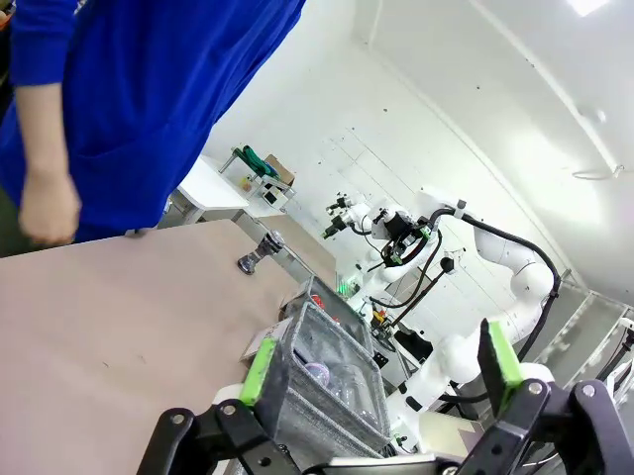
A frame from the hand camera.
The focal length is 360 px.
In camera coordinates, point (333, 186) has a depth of 3.65m.
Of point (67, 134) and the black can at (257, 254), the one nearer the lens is point (67, 134).
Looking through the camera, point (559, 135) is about 2.26m away.
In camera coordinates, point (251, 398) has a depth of 0.10m.
